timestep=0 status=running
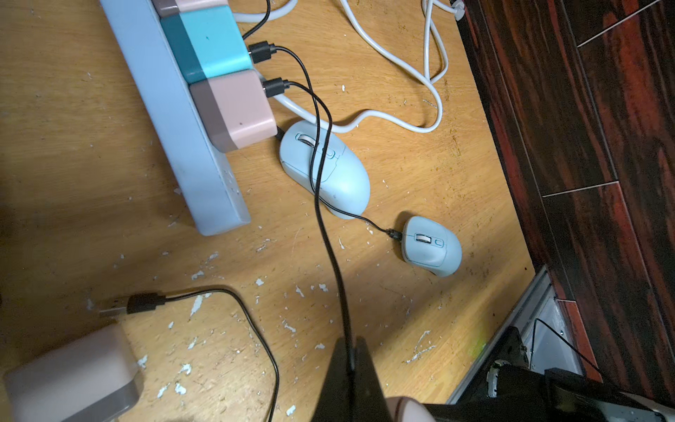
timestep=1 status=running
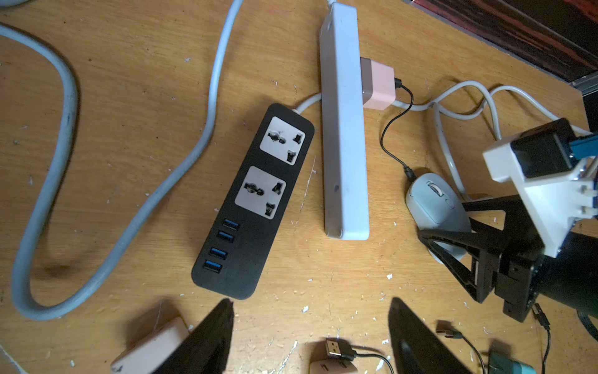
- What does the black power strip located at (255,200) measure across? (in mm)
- ~48 mm
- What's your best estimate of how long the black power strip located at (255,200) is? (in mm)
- ~157 mm
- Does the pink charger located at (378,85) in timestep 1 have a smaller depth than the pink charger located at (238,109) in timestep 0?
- no
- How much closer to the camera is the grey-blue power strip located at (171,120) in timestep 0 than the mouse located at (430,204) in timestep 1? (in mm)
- 99 mm
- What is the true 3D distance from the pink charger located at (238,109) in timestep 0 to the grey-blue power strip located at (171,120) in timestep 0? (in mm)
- ~39 mm
